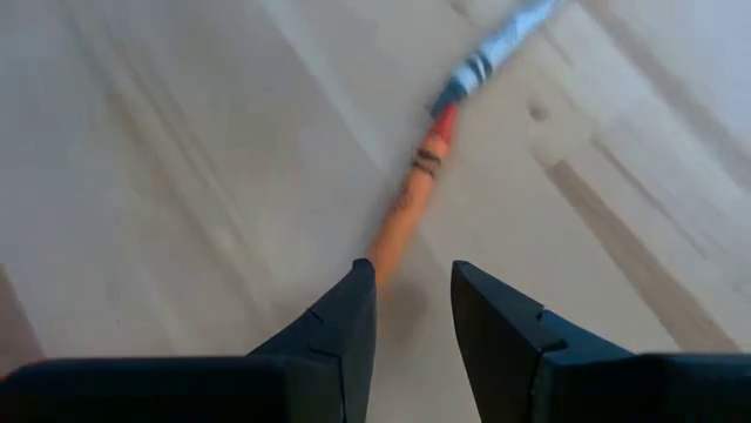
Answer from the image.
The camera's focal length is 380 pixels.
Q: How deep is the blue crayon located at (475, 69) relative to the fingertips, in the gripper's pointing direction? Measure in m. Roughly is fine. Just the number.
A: 0.04
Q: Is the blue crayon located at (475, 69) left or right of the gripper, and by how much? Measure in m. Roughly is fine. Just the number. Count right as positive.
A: +0.02
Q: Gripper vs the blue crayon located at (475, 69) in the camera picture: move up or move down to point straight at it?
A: up
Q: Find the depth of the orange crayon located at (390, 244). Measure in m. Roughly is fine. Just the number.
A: 0.12
